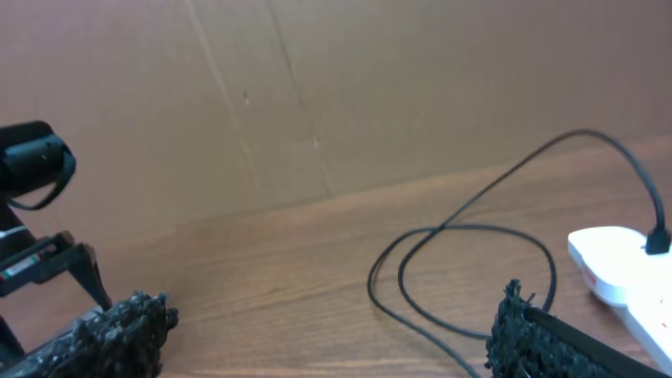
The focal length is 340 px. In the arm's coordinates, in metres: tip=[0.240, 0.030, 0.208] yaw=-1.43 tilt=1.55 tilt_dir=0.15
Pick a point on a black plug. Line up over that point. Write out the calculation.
Black plug: at (658, 235)
Spot straight below the gripper: below the picture
Offset right in the picture: about 0.224 m
Offset up in the picture: about 0.158 m
Picture right, in the arm's axes = (cos(yaw), sin(yaw)) = (cos(-1.43), sin(-1.43)) = (0.140, -0.990)
Picture up, in the arm's axes = (-sin(yaw), cos(yaw)) = (0.990, 0.140)
Move = offset right * picture right + offset up * picture up = 0.224 * (0.140, -0.990) + 0.158 * (0.990, 0.140) = (0.188, -0.200) m
Goal = tip + move = (0.240, 0.030) + (0.188, -0.200) = (0.428, -0.170) m
Distance to move = sqrt(0.188^2 + (-0.200)^2) = 0.274 m
Lined up before the move (within 0.02 m)? 0.274 >= 0.02, so no
